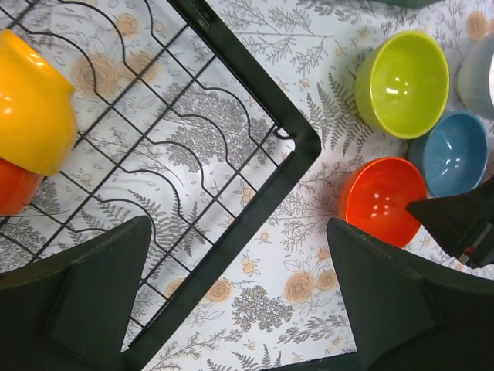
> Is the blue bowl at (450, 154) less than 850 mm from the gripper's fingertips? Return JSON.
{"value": true}
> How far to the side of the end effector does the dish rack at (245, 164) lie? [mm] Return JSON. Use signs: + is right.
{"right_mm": 5}
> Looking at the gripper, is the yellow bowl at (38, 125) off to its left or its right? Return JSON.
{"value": "left"}
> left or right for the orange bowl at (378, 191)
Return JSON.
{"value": "right"}
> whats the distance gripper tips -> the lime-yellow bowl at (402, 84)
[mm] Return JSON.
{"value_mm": 319}
